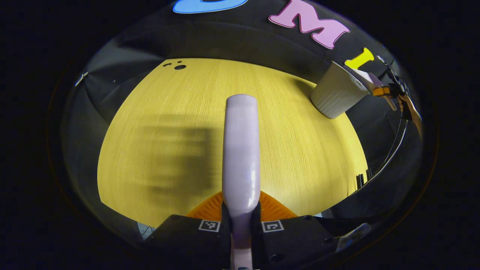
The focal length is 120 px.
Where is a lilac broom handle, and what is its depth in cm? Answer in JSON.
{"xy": [241, 150], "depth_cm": 11.5}
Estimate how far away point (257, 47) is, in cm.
38.4
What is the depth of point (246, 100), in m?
0.14
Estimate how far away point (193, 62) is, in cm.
40.1
